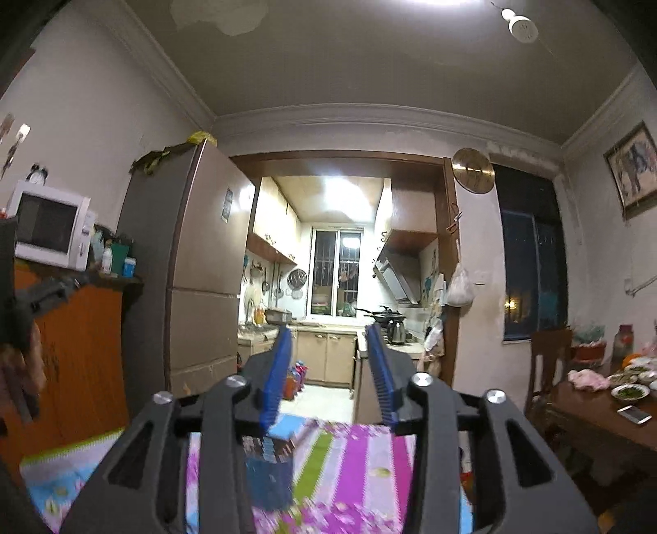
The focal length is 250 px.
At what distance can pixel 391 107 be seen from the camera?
1.56 metres

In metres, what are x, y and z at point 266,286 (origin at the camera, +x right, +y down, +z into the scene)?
(-0.894, 0.209, 3.448)

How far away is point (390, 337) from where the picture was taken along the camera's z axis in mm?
2053

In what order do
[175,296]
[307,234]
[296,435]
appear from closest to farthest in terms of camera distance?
[296,435] < [175,296] < [307,234]

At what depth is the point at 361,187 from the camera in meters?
2.61

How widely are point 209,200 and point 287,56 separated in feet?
3.47

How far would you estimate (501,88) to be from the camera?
106.3cm

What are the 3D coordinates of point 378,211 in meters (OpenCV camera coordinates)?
(0.587, -0.728, 2.955)

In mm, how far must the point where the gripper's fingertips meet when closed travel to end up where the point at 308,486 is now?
460

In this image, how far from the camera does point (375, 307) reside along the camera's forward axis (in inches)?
140.91

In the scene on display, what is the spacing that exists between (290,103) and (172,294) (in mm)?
1604

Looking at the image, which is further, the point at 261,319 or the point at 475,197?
the point at 261,319

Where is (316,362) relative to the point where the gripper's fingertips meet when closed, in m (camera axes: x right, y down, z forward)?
(-0.176, 1.142, 2.993)

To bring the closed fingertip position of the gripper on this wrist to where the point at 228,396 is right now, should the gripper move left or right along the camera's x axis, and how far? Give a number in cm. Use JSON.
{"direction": "left", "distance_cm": 3.4}

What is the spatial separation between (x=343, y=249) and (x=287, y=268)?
2.930ft

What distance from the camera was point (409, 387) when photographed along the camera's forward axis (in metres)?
0.08

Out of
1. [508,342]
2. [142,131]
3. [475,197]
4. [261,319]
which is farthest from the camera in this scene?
[261,319]

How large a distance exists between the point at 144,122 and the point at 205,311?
4.214 ft

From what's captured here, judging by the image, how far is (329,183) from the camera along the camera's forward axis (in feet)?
8.38

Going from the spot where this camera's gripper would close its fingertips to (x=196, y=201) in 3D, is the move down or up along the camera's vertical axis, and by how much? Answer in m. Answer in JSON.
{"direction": "up", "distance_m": 0.351}

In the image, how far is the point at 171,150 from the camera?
1021 millimetres

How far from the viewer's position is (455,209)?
4.814 ft

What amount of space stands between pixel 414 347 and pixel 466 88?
79.02 inches

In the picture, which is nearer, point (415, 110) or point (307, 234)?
point (415, 110)

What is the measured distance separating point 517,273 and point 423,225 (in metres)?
0.80

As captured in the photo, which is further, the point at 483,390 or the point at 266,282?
the point at 266,282

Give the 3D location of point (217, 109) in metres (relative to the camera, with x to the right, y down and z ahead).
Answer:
(-0.923, -1.337, 1.600)
